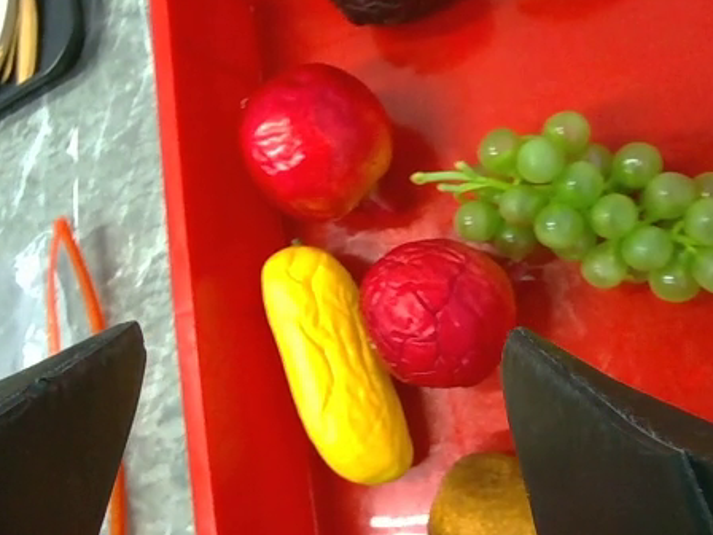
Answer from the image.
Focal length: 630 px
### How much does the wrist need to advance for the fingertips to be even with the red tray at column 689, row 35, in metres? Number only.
0.178

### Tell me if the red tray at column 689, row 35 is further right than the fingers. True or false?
true

